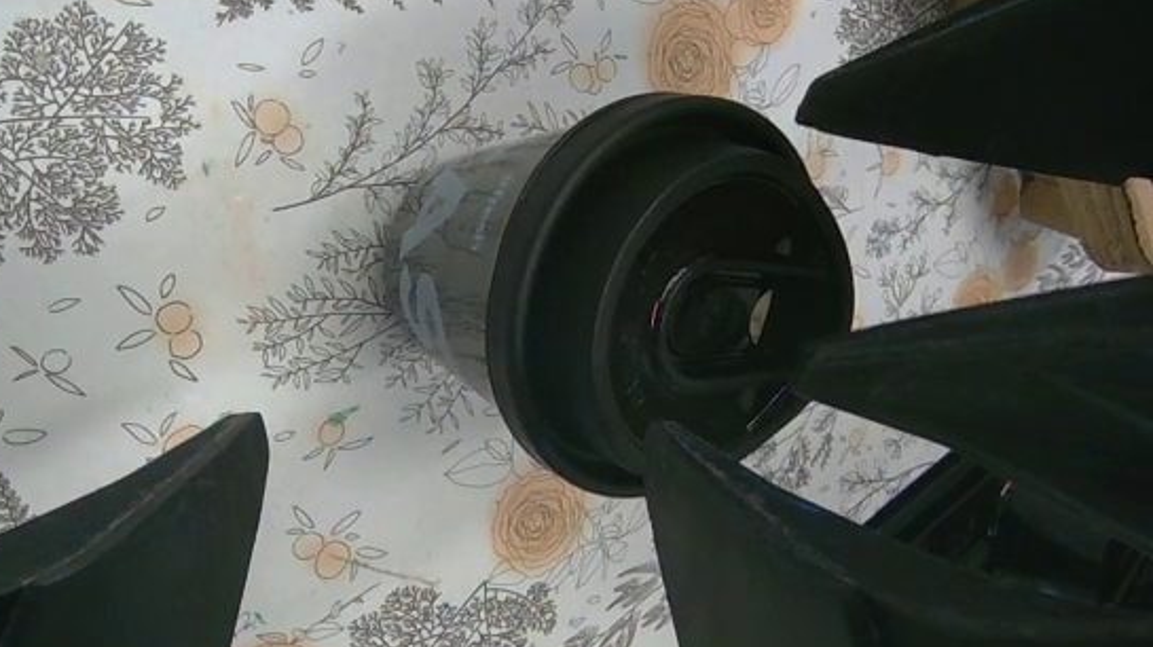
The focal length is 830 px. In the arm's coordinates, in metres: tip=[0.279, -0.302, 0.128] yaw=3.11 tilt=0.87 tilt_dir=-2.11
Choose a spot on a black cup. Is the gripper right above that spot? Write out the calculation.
Black cup: at (629, 269)
Going straight down, the gripper lands at: (270, 354)
Error right in the image ≈ 0.033 m
Error up in the image ≈ 0.030 m
Image right, in the arm's axes = (cos(yaw), sin(yaw)) = (cos(3.11), sin(3.11)) = (-1.000, 0.032)
Image up, in the arm's axes = (-sin(yaw), cos(yaw)) = (-0.032, -1.000)
Move = error right * image right + error up * image up = 0.033 * (-1.000, 0.032) + 0.030 * (-0.032, -1.000) = (-0.034, -0.029) m
Target = tip + move = (0.279, -0.302) + (-0.034, -0.029) = (0.245, -0.331) m
Length of the move = sqrt((-0.034)^2 + (-0.029)^2) = 0.045 m
Lined up (within 0.02 m)? 0.045 >= 0.02, so no
